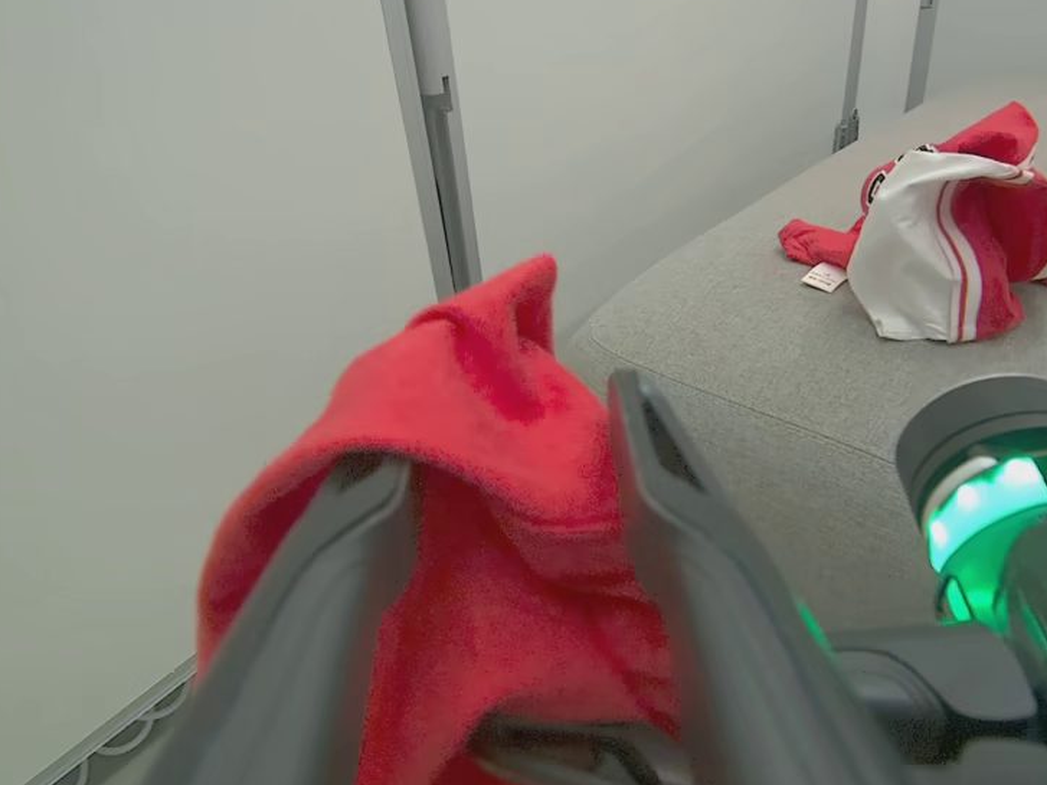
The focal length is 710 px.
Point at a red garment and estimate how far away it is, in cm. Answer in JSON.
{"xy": [968, 226], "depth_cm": 43.3}
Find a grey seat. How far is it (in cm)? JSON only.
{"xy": [795, 392], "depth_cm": 45.5}
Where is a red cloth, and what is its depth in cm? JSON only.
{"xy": [520, 630], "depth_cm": 10.5}
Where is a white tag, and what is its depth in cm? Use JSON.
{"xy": [827, 277], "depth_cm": 53.4}
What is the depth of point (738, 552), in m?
0.07
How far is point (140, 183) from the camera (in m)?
0.51
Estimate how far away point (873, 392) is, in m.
0.43
